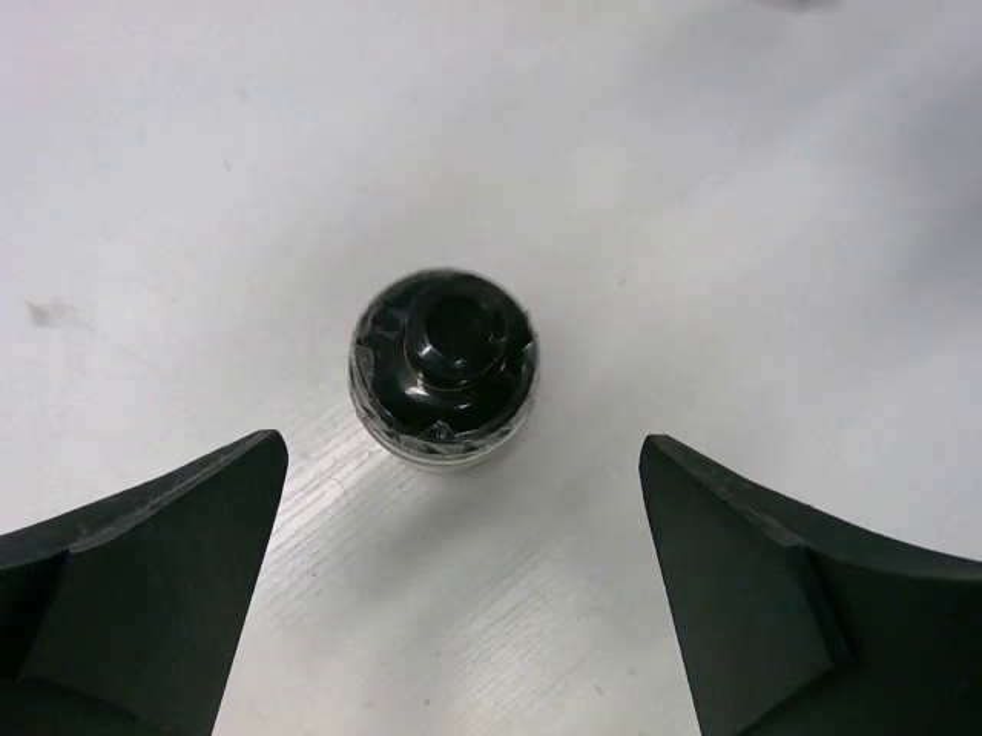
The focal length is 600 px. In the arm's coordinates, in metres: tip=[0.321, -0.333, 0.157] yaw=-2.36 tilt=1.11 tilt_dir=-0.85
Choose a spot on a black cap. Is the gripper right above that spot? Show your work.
Black cap: pixel (444, 365)
Where the gripper would land: (454, 457)
Gap right in the image: about -0.005 m
Gap up in the image: about 0.022 m
Image right, in the arm's axes = (cos(yaw), sin(yaw)) = (cos(-2.36), sin(-2.36)) = (-0.710, -0.704)
Image up, in the arm's axes = (-sin(yaw), cos(yaw)) = (0.704, -0.710)
Move = gap right * image right + gap up * image up = -0.005 * (-0.710, -0.704) + 0.022 * (0.704, -0.710) = (0.019, -0.012) m
New position = tip + move = (0.321, -0.333) + (0.019, -0.012) = (0.340, -0.345) m
Distance to move = sqrt(0.019^2 + (-0.012)^2) = 0.022 m
Lined up (within 0.02 m)? 0.022 >= 0.02, so no
